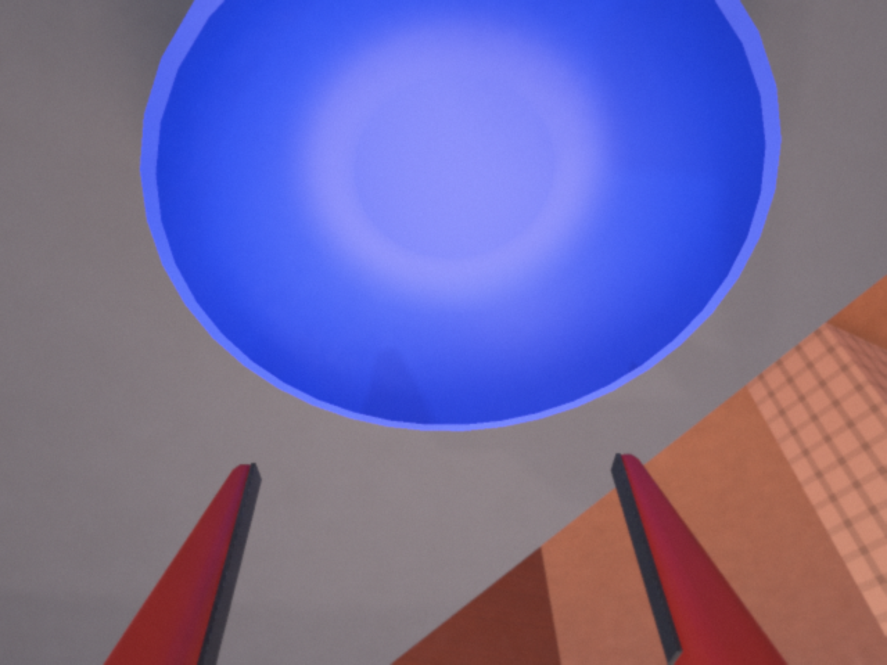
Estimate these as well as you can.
So if I just push forward from here, do I pass within 0.009 m of the bowl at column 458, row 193?
(A) No (B) Yes
(A)

does the tool need to go right to center on the spot at column 288, row 626
(A) No (B) Yes
(A)

Estimate the distance between the fingertips and the spot at column 419, row 176.
(A) 0.118 m (B) 0.083 m (C) 0.168 m (D) 0.238 m
(B)

The bowl: still ahead of the fingertips after they advance 0.041 m in the direction they face?
(A) No (B) Yes
(B)

For alignment with the spot at column 351, row 132, is a left correction of the hand required?
(A) Yes (B) No
(A)

